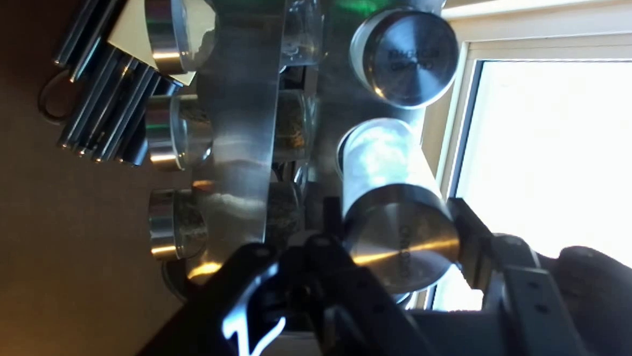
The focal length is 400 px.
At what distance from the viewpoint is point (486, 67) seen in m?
0.629

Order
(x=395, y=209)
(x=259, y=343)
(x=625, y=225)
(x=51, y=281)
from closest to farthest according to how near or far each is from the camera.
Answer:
(x=259, y=343) < (x=395, y=209) < (x=625, y=225) < (x=51, y=281)

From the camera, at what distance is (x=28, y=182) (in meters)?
0.514

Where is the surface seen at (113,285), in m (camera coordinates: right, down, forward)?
(-0.305, 0.162, 0.602)

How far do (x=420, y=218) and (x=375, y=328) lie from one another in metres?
0.068

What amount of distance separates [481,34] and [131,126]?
1.657 feet

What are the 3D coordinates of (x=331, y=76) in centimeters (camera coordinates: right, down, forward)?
(0.8, -5.5, 21.3)

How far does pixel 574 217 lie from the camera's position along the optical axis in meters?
0.520

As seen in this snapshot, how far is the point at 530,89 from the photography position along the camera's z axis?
0.567m

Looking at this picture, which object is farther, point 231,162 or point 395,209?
point 231,162

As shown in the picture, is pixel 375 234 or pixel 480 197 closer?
pixel 375 234

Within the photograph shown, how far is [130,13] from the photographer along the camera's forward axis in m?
0.413

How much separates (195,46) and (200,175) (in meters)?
0.073

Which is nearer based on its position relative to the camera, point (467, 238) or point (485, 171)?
point (467, 238)

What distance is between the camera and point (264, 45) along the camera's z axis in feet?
0.685

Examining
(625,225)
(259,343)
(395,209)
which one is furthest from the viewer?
(625,225)

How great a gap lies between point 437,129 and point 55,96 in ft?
1.824

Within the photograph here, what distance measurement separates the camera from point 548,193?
55.1cm

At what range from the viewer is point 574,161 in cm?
51.7

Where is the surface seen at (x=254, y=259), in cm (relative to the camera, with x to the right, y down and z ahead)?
(-1.8, 2.3, 11.2)

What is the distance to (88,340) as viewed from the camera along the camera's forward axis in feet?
2.015

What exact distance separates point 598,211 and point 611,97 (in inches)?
5.54

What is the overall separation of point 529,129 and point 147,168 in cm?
55.3
